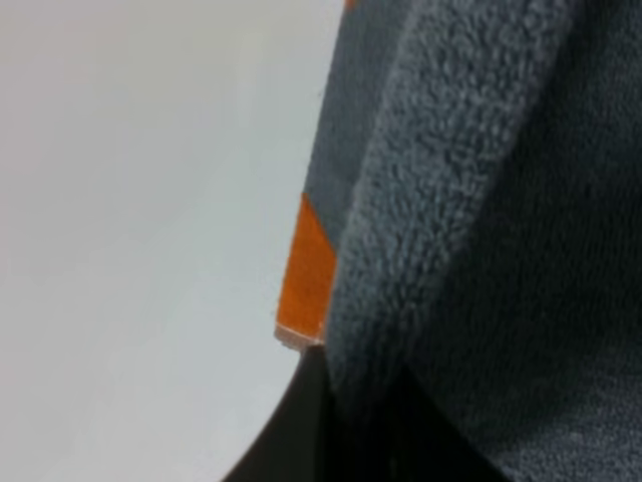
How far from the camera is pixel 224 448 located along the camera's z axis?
209 millimetres

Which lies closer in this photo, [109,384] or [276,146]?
[276,146]

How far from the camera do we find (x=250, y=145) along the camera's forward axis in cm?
19.4

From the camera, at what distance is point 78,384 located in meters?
0.233

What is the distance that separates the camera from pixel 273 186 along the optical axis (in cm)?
19.2

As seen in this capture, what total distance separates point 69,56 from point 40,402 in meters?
0.132

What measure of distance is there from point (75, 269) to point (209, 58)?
9.4cm

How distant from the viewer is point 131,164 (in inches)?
8.40

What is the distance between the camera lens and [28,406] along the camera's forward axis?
0.244m

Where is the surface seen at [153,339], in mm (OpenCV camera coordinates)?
(-59, 36, 217)

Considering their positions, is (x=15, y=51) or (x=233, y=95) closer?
(x=233, y=95)

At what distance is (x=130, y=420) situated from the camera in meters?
0.224

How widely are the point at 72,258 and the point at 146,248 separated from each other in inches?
1.35

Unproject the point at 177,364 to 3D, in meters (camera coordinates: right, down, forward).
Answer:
(-0.050, 0.044, 0.214)

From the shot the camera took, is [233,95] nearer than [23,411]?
Yes

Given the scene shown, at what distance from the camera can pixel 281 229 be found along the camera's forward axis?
192mm

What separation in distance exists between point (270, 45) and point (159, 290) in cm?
9.1

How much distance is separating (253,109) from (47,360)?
13.0 cm

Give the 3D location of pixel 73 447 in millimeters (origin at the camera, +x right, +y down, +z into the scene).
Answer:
(-95, 80, 237)

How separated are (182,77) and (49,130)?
61 mm

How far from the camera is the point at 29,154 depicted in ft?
0.762
